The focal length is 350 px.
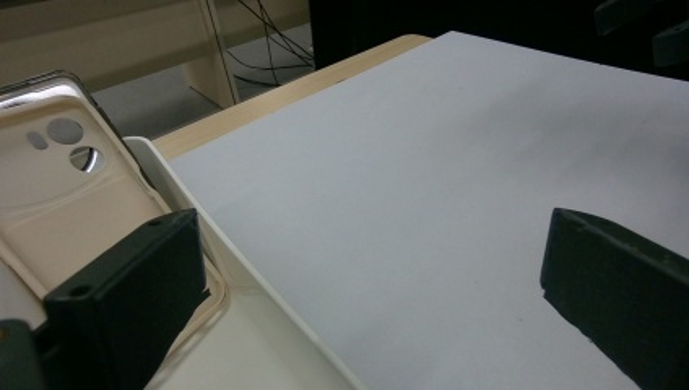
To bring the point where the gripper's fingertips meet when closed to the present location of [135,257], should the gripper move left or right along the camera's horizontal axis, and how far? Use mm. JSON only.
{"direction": "left", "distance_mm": 49}

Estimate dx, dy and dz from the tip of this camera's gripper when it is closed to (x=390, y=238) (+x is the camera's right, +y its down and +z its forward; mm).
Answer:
(28, 28, 176)

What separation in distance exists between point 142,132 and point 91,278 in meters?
1.975

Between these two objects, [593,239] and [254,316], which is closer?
[593,239]

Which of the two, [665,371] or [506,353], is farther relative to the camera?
[506,353]

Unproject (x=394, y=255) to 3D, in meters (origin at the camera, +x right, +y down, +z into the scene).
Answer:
(0.039, 0.047, 0.276)

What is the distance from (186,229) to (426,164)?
305 millimetres

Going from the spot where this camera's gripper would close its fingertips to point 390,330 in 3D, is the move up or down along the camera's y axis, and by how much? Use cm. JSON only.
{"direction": "down", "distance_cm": 8.1}

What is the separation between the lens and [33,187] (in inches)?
7.97

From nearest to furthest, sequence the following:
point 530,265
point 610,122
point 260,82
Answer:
point 530,265 → point 610,122 → point 260,82

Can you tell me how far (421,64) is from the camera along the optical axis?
54.2 centimetres

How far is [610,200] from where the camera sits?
0.309 m

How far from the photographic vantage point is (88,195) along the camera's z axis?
0.218m

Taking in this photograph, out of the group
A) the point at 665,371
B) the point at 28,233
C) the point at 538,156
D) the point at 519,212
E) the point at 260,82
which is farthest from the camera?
the point at 260,82

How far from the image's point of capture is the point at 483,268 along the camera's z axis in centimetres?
26.3

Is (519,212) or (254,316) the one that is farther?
(519,212)

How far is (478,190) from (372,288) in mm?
144

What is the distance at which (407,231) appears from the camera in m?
0.294

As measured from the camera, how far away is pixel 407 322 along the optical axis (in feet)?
0.768

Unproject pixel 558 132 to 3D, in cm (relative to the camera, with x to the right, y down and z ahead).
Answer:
(23.8, -7.0, 38.9)

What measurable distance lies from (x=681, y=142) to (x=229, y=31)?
1642 mm

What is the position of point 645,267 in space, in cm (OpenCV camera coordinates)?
(5.6, 1.3, 6.5)

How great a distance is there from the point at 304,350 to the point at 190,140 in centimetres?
33.9

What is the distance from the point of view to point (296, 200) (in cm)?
32.9

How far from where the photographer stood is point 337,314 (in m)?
0.241

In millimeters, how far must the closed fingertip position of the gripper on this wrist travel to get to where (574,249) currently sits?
55

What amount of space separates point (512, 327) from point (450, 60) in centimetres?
43.6
